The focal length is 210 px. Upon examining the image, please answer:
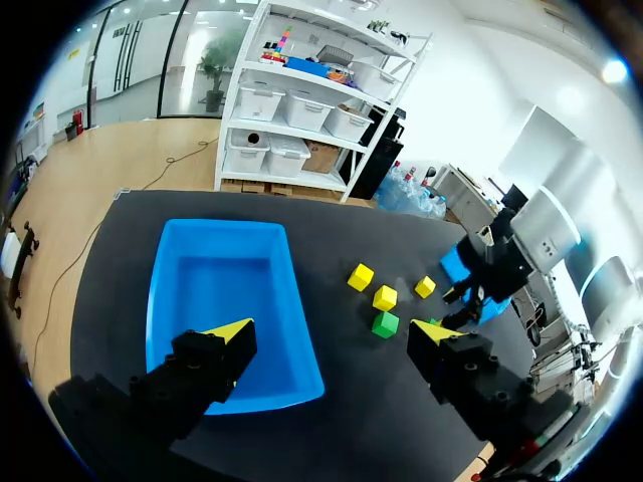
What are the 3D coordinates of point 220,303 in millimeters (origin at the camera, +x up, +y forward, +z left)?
(-77, 247, 148)

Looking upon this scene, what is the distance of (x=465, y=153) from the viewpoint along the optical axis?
2.338m

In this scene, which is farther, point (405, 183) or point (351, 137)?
point (405, 183)

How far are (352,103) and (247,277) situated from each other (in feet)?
6.280

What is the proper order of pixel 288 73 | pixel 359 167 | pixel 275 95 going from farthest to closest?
pixel 359 167
pixel 275 95
pixel 288 73

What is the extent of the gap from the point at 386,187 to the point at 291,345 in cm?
194.4

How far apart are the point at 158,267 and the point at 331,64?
1.585 meters

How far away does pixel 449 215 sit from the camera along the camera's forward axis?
2691mm

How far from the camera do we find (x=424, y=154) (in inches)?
88.56

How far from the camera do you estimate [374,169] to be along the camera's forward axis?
5.965 ft

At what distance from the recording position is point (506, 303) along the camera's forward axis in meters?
0.428

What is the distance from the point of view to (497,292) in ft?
0.738

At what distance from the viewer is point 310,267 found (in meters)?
0.357

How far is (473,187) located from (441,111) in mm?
969

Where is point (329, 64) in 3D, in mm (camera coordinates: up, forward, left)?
(1260, 1072, 17)

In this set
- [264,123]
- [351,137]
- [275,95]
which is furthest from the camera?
[351,137]

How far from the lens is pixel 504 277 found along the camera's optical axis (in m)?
0.213

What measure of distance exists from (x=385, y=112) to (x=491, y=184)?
2.468 meters

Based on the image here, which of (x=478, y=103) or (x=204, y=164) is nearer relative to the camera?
(x=204, y=164)

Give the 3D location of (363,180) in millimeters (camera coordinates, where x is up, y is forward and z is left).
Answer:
(609, 1889, -295)

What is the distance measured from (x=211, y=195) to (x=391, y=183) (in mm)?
1792

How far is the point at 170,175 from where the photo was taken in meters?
1.279

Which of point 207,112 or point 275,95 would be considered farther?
point 207,112
